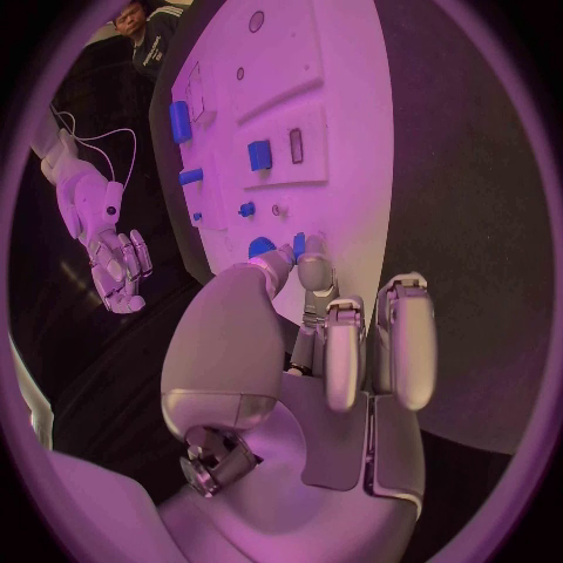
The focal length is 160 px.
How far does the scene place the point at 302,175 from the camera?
13.1 centimetres

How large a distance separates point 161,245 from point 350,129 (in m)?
1.16

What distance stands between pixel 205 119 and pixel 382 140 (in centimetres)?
22.3

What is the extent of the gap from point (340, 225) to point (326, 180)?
0.04 meters

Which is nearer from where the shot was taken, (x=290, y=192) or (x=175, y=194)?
(x=290, y=192)

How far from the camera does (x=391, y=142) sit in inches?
3.23

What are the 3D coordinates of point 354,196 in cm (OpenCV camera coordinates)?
(5.7, -5.7, 11.7)

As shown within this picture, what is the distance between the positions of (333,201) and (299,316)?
13.8cm

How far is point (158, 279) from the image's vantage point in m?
0.88

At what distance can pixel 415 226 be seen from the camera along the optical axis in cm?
9.6

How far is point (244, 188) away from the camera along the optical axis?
191 mm

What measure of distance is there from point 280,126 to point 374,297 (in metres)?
0.16

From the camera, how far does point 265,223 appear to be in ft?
0.64

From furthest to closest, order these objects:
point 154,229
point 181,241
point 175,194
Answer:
point 154,229 → point 181,241 → point 175,194

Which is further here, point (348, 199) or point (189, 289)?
point (189, 289)

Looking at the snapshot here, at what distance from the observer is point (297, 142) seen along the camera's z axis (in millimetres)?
117

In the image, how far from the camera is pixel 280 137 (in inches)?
4.87

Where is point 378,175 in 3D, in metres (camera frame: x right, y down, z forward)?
(0.071, -0.065, 0.098)

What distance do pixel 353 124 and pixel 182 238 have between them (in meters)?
0.58

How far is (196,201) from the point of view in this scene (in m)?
0.27

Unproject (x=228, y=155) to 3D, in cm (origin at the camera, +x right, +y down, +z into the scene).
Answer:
(-7.8, -13.9, 18.3)

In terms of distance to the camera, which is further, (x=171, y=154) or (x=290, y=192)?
(x=171, y=154)

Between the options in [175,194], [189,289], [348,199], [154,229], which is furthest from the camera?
[189,289]
